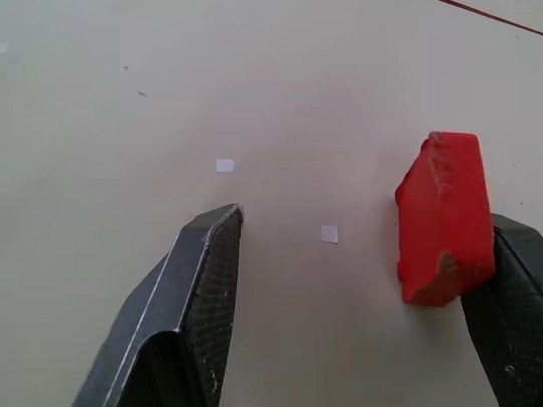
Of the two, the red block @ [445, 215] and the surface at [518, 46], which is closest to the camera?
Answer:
the red block @ [445, 215]
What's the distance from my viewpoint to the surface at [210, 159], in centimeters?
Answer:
about 11.6cm
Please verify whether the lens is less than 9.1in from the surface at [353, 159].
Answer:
yes
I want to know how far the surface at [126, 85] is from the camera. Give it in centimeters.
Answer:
about 12.9cm
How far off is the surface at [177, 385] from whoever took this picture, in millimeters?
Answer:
about 62mm
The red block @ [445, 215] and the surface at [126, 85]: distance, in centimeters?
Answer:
about 10.6cm
